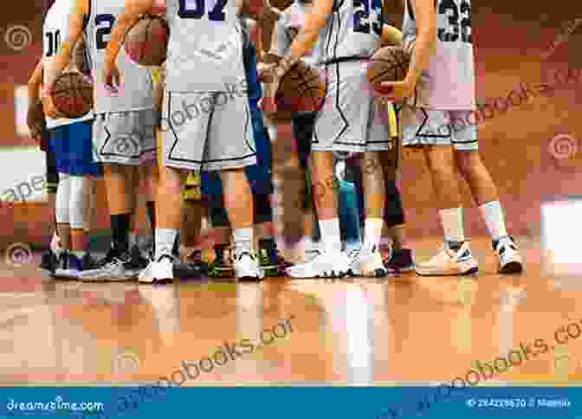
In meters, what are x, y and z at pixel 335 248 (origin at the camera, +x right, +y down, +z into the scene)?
(0.19, 0.17, 7.96)

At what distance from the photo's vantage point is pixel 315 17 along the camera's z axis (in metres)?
7.78

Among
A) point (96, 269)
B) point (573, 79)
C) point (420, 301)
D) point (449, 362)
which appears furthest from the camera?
point (573, 79)

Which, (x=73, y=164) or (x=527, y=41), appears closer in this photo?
(x=73, y=164)

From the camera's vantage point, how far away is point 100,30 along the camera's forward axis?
8.39m

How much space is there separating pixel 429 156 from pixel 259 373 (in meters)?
4.18

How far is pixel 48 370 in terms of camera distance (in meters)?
4.09

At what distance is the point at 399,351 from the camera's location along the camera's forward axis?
4270mm

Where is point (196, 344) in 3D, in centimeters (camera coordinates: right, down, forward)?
(-24, 34, 464)

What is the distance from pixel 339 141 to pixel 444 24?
0.68m

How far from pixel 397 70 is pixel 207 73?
81cm

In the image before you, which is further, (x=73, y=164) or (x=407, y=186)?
(x=407, y=186)

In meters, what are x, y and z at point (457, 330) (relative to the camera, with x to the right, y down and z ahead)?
(0.44, 0.32, 4.85)

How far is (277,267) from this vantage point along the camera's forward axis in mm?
8258

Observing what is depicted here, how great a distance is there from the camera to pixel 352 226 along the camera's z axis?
1228 cm

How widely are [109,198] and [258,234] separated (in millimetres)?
722

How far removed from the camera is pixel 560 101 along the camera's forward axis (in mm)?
17687

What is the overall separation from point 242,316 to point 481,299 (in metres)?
0.94

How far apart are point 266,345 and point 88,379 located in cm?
77

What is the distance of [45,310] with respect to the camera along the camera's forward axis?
20.7 feet

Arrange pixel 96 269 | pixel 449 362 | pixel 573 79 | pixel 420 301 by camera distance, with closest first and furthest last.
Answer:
pixel 449 362 → pixel 420 301 → pixel 96 269 → pixel 573 79

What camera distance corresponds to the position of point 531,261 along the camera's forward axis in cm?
946
